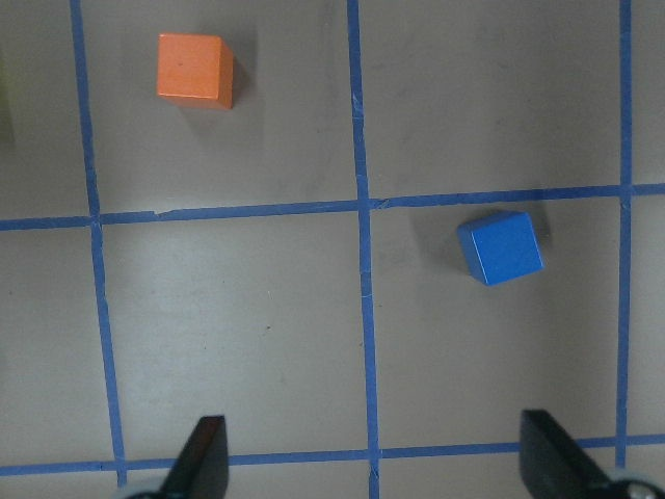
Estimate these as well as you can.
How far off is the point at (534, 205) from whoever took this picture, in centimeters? 43.6 cm
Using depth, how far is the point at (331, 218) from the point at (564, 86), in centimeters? 23.5 cm
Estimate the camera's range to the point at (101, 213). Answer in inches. 17.3 in
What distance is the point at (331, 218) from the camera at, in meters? 0.439 m
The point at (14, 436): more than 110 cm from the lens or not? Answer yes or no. no
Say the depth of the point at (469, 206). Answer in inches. 17.2 in
